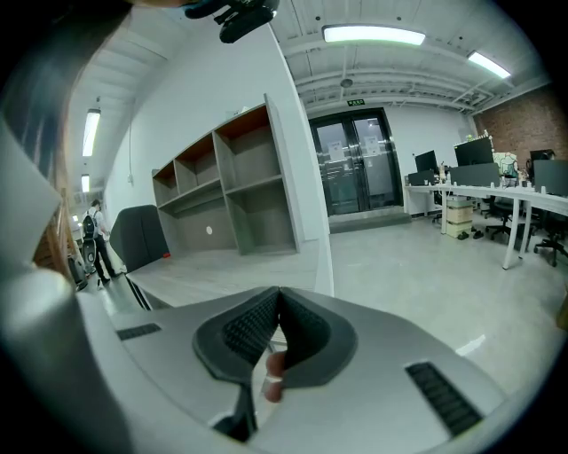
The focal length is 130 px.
Which lies at a shorter distance from the camera: the spot at pixel (191, 227) or the spot at pixel (356, 128)? Tell me briefly. -> The spot at pixel (191, 227), by the look of it.
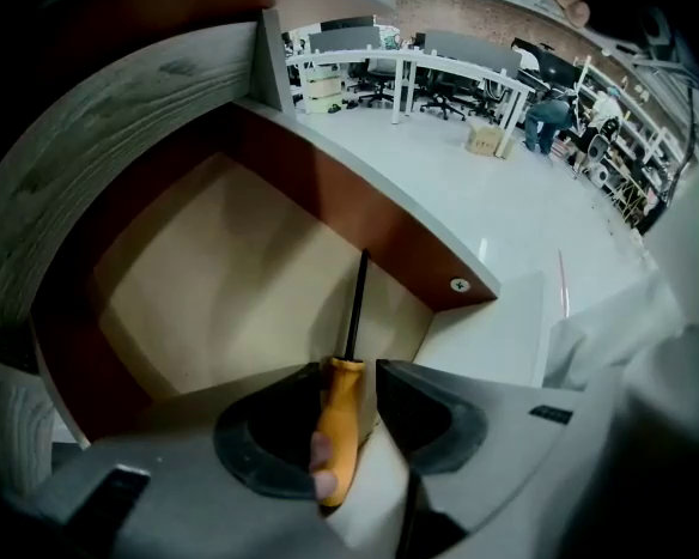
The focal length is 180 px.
Which lies at a shorter distance from the camera: the spot at pixel (402, 307) or the spot at pixel (433, 147)? Tell me briefly. -> The spot at pixel (402, 307), by the look of it.
